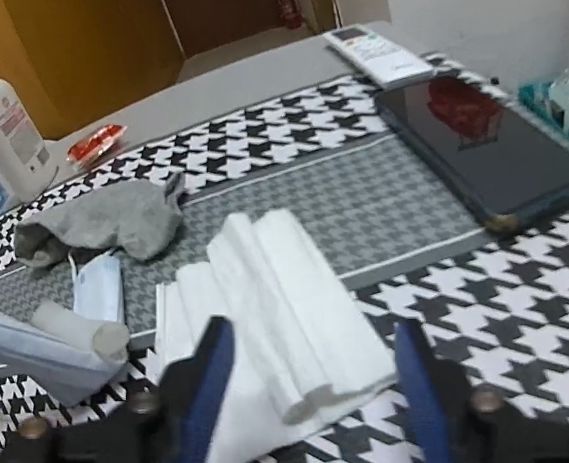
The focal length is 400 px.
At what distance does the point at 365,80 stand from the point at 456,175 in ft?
0.597

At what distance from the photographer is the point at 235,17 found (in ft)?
11.120

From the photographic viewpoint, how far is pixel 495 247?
0.172m

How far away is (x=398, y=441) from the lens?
0.126 meters

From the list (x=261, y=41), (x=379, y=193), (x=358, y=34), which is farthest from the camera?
(x=261, y=41)

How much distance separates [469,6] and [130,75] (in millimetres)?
1911

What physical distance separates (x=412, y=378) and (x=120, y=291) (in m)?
0.181

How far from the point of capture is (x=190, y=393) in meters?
0.085

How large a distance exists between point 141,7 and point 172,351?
314.7cm

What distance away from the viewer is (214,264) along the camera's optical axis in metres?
0.209

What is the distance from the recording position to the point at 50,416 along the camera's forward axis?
6.88 inches

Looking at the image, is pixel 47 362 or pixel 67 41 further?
pixel 67 41

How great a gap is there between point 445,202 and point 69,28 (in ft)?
6.289

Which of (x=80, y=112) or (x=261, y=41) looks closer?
(x=80, y=112)

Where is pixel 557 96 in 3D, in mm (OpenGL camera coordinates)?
(1026, 514, -1171)

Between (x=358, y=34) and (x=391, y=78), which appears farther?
(x=358, y=34)

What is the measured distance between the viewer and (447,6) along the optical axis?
1.100 m

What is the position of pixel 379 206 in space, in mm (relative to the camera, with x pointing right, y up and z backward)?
(53, 14, -217)

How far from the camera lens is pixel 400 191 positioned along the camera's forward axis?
22.0 centimetres

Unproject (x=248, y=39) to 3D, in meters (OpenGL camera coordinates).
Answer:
(-0.373, 1.832, -3.455)

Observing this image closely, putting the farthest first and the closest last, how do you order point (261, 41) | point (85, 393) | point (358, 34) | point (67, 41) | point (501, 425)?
point (261, 41) > point (67, 41) > point (358, 34) > point (85, 393) > point (501, 425)

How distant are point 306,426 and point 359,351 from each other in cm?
3.7

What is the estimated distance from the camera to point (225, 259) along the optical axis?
206 mm
